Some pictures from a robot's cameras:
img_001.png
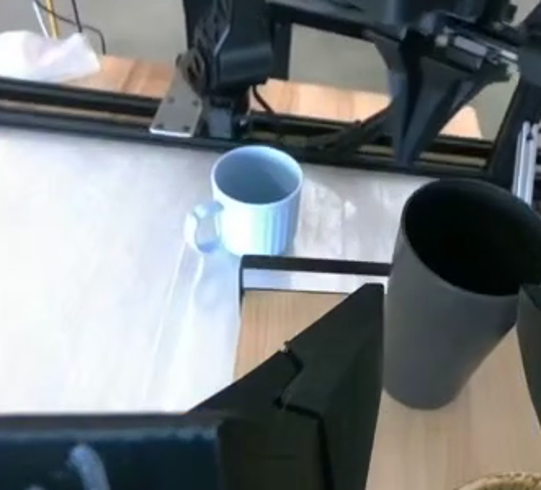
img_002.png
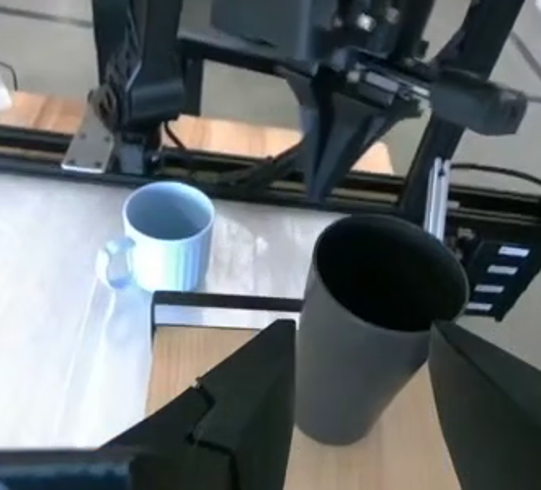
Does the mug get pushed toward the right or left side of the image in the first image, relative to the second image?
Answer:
right
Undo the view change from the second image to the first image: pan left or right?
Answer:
right
